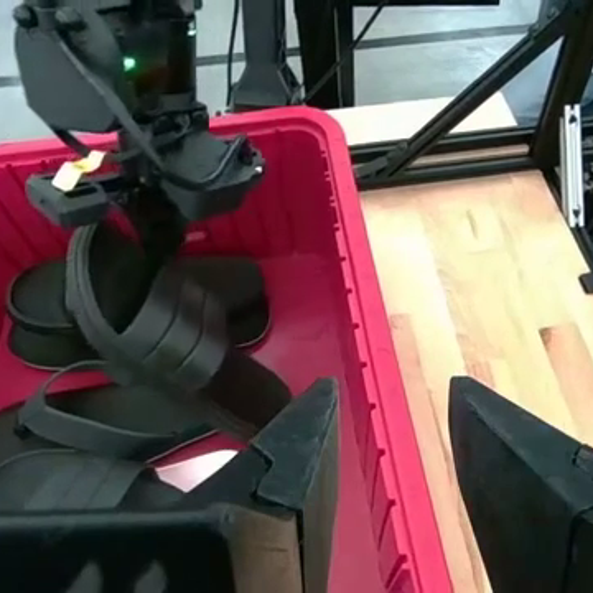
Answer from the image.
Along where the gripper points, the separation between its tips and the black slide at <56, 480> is 0.24 m.
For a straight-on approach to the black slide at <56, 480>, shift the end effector 0.24 m to the left and 0.22 m down.
